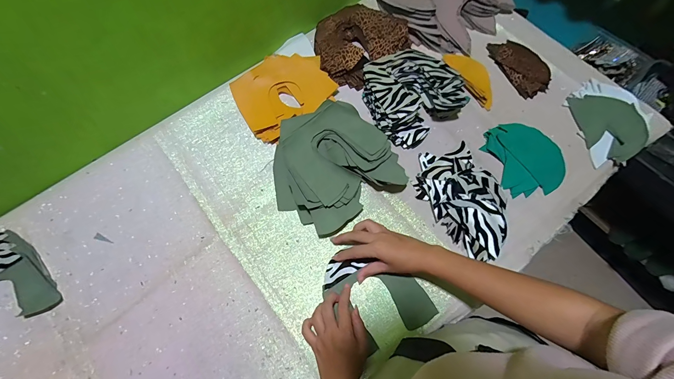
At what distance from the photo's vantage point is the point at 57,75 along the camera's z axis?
17.14 inches

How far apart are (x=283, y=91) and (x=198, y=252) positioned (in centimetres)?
34.2

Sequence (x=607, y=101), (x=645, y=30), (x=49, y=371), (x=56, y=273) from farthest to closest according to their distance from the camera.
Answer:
(x=645, y=30), (x=607, y=101), (x=56, y=273), (x=49, y=371)

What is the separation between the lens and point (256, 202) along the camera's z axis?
52.5 centimetres

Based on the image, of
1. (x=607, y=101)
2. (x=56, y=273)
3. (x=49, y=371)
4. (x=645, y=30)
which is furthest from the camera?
(x=645, y=30)

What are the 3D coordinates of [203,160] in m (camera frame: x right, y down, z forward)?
(-0.250, -0.055, 0.555)

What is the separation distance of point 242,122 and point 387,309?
16.81 inches

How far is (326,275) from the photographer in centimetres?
47.8

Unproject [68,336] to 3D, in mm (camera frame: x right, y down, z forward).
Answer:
(-411, 225, 454)

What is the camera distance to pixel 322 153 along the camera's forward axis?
1.681 ft

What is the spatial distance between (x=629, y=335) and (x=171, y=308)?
0.55 m

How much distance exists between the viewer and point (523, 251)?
1.603ft

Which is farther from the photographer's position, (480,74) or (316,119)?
(480,74)

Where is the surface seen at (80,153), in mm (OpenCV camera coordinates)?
(-458, -65, 530)

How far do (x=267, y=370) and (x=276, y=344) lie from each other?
0.04 metres

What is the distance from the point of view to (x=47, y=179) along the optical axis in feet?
1.70

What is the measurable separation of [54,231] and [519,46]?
93.4 cm

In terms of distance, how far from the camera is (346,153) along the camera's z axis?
1.687 feet

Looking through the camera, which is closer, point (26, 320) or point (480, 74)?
point (26, 320)

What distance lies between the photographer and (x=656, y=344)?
0.755ft

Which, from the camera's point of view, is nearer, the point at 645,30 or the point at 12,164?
the point at 12,164

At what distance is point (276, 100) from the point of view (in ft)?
1.90

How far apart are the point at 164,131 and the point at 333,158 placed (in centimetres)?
34.0
